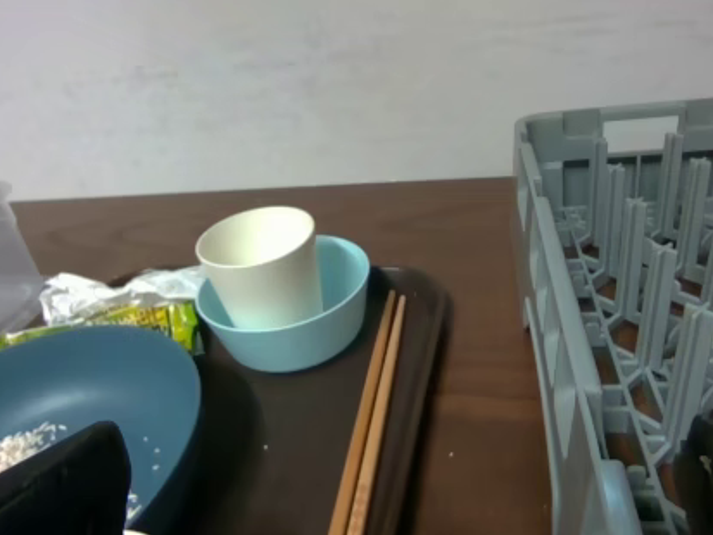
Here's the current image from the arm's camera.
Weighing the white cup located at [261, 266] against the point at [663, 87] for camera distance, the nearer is the white cup located at [261, 266].
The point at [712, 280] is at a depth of 33.0 cm.
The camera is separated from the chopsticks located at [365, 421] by 32.1 cm.
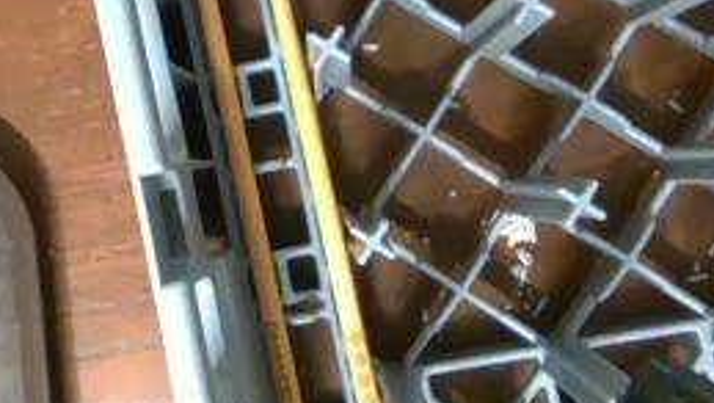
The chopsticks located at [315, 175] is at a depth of 30.9 cm.
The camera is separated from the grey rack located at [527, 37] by 33.0 cm.
